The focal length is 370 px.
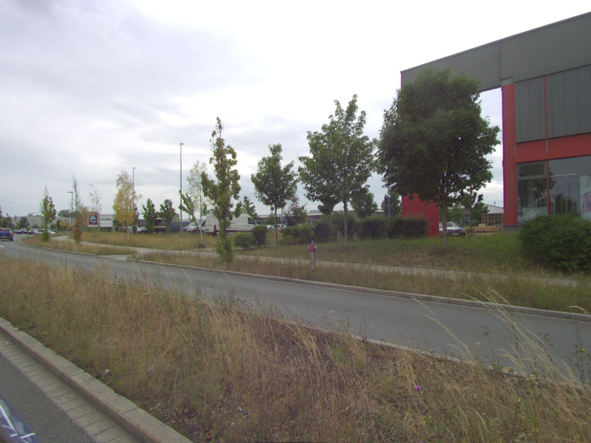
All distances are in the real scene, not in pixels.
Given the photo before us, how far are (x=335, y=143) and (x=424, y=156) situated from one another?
5578 mm

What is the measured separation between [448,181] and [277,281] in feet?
29.9

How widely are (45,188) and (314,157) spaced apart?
30.2 meters

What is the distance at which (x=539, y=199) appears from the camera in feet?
84.9

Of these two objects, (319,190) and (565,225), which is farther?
(319,190)

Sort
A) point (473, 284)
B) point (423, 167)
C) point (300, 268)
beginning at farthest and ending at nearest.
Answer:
point (423, 167), point (300, 268), point (473, 284)

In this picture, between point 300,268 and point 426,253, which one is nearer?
point 300,268

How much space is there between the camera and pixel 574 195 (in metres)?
21.0

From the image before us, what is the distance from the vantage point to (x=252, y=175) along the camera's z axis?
77.4 feet

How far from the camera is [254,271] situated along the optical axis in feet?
42.3

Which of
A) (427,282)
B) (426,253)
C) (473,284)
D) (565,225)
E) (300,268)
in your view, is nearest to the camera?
(473,284)

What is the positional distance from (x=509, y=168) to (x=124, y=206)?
33.8m

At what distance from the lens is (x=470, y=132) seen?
1426cm

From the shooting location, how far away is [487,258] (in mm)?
14958

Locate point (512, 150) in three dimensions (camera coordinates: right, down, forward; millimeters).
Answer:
(12322, -3906, 21107)

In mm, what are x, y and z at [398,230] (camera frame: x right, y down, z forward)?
(6524, 578, 23478)

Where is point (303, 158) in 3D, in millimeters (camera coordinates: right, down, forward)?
(435, -3482, 20869)

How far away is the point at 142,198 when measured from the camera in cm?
3843

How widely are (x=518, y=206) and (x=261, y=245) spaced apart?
15.5 metres

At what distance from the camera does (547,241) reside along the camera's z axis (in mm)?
12676

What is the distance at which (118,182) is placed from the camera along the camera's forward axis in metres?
37.4

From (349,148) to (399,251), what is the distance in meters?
5.54

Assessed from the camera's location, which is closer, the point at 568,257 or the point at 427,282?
the point at 427,282
